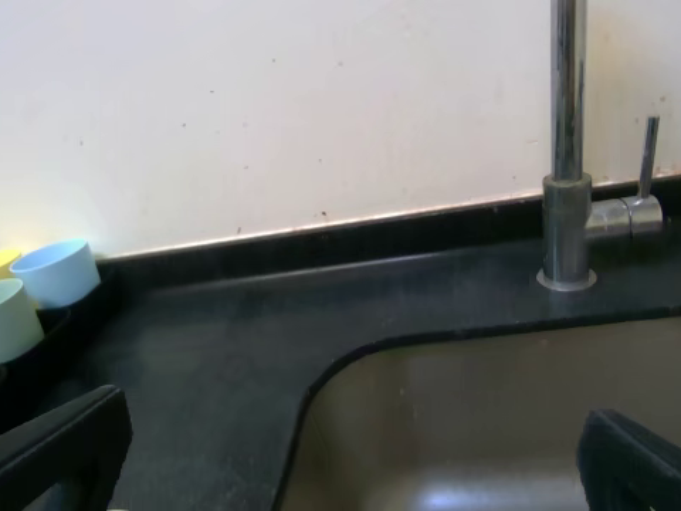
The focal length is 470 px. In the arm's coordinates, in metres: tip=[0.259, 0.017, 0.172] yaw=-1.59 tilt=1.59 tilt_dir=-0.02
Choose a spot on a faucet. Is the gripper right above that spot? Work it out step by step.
Faucet: pixel (565, 158)
Where the gripper would land: below the image
Error right in the image ~ 0.153 m
Error up in the image ~ 0.295 m
Image right, in the arm's axes = (cos(yaw), sin(yaw)) = (cos(-1.59), sin(-1.59)) = (-0.019, -1.000)
Image up, in the arm's axes = (-sin(yaw), cos(yaw)) = (1.000, -0.019)
Move = error right * image right + error up * image up = 0.153 * (-0.019, -1.000) + 0.295 * (1.000, -0.019) = (0.292, -0.159) m
New position = tip + move = (0.259, 0.017) + (0.292, -0.159) = (0.551, -0.142) m
Length of the move = sqrt(0.292**2 + (-0.159)**2) = 0.332 m
Lined up (within 0.02 m)? 0.332 >= 0.02, so no
